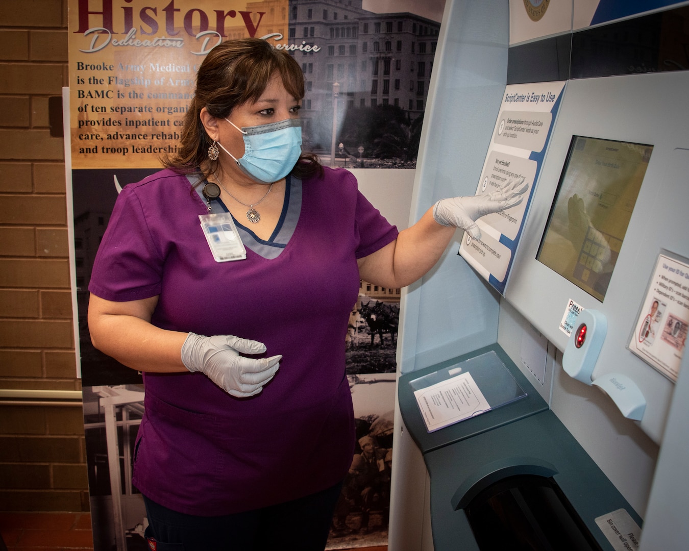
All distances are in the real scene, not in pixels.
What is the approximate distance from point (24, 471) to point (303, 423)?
1.90 metres

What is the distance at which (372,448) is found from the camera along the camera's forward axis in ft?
7.57

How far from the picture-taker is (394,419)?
6.30ft

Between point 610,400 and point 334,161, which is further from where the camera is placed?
point 334,161

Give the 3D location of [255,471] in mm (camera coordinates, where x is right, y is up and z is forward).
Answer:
(-213, -468, 1318)

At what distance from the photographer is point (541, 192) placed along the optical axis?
1.17 meters

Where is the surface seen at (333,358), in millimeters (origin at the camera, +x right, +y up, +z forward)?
(-28, -205, 1354)

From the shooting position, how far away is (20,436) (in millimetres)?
2482

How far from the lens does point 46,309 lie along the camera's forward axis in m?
2.36

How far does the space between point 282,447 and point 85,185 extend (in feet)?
3.85

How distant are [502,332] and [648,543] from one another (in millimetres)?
1062

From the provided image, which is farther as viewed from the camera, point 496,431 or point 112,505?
point 112,505

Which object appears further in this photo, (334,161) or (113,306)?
(334,161)

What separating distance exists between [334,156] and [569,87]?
1024 mm

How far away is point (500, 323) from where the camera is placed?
1714 mm

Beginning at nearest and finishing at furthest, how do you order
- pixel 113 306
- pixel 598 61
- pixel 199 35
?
pixel 598 61 < pixel 113 306 < pixel 199 35

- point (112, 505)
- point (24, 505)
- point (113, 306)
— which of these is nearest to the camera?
point (113, 306)

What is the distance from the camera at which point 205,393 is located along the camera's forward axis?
4.16 feet

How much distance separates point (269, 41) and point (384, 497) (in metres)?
1.87

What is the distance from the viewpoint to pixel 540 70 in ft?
4.21

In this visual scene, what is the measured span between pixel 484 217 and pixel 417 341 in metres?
0.48

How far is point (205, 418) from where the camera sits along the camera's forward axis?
1276 mm

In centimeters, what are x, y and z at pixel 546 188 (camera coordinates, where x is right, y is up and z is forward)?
(42, 18, 115)
